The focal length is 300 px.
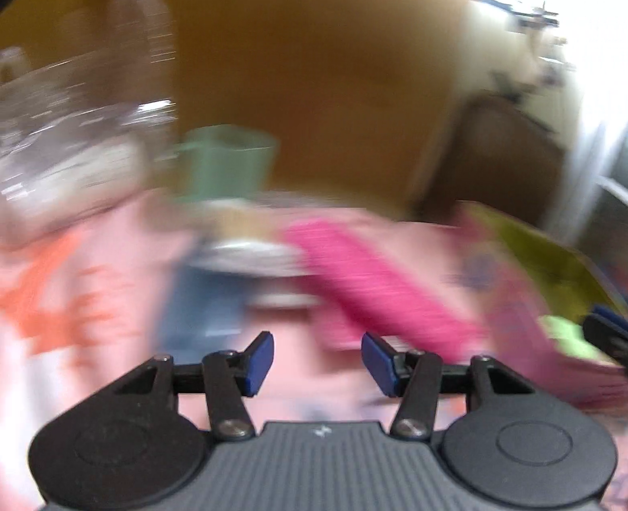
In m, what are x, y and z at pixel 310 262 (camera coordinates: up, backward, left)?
(-0.005, -0.227, 0.003)

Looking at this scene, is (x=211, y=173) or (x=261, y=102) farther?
(x=261, y=102)

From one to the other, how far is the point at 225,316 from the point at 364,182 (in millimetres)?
329

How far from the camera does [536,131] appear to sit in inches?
16.19

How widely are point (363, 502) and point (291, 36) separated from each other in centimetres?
39.3

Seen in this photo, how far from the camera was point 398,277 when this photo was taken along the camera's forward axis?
0.806ft

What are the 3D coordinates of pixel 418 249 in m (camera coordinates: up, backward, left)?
(0.009, -0.370, -0.135)

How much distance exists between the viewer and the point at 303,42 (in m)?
0.294

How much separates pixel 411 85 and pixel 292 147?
18.7 centimetres

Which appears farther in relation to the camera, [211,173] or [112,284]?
[211,173]

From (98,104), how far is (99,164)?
111mm

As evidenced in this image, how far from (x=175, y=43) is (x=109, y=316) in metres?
0.308

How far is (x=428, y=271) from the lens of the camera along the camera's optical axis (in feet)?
1.098

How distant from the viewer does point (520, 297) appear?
0.724 feet

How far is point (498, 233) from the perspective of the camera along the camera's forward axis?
1.417ft

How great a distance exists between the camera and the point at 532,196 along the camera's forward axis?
0.502 metres

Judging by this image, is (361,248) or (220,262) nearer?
(220,262)

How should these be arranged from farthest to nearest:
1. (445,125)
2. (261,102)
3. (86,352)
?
(445,125)
(261,102)
(86,352)

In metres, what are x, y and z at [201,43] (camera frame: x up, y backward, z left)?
(0.252, -0.271, 0.134)

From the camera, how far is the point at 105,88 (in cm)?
26.6

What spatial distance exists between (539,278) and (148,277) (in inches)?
22.50

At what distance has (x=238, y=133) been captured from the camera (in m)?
0.315

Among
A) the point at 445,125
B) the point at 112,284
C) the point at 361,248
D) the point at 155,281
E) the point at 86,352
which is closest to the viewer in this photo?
the point at 86,352
